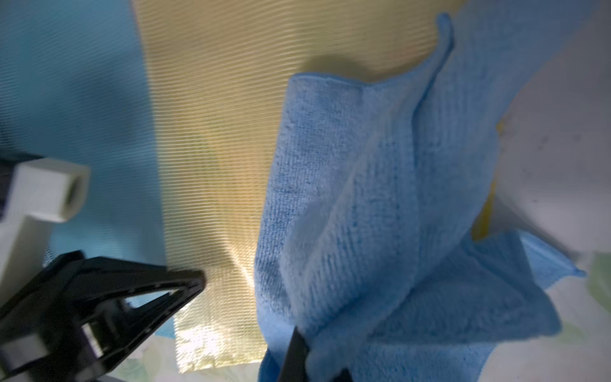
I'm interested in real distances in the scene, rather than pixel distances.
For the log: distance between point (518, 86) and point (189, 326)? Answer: 276 mm
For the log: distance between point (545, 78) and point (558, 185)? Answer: 53 mm
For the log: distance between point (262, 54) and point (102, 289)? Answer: 178 mm
